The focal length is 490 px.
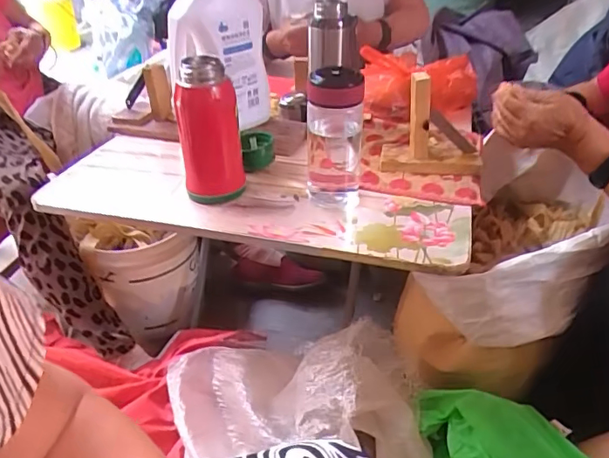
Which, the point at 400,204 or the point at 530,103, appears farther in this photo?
the point at 400,204

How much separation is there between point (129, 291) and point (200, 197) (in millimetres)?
498

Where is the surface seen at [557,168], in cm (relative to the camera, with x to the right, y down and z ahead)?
(43.4, -10.4, 84.3)

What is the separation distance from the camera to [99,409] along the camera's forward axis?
0.33 metres

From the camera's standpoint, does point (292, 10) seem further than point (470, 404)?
Yes

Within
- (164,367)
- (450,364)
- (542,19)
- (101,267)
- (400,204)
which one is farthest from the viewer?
(542,19)

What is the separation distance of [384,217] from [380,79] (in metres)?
0.36

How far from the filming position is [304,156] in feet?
2.63

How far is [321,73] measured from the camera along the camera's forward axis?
0.57 m

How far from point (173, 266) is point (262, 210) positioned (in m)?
0.43

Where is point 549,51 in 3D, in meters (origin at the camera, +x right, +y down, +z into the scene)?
(0.838, -0.608, 1.686)

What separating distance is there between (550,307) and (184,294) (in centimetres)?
80.8

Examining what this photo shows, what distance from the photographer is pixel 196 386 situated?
76.2cm

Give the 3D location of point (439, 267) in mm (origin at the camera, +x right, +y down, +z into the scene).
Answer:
(155, 45, 566)

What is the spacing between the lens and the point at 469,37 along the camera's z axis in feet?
4.87

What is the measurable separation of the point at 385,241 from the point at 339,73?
0.21m

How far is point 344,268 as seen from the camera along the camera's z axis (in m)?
1.22

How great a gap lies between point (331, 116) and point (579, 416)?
1.942 feet

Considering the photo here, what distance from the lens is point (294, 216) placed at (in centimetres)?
66.3

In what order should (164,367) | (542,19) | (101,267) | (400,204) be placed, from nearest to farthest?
1. (400,204)
2. (164,367)
3. (101,267)
4. (542,19)

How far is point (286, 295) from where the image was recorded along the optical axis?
130.5 cm

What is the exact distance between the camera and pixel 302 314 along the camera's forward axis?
1.27 metres

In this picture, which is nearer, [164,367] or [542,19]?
[164,367]
